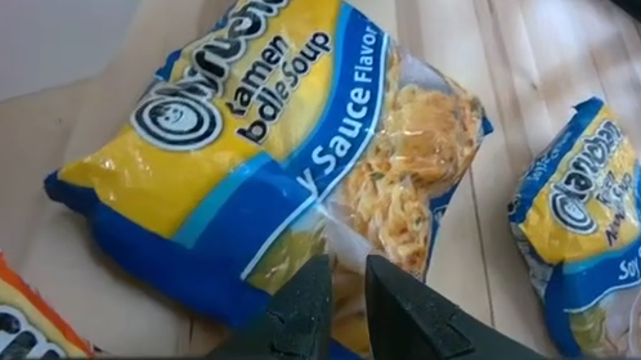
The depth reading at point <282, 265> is 10.7 cm.
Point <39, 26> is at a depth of 13.1 cm.
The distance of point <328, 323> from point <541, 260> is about 14.1 cm.
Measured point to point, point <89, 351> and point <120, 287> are 2.0 cm apart.
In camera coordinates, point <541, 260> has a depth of 18.5 cm.
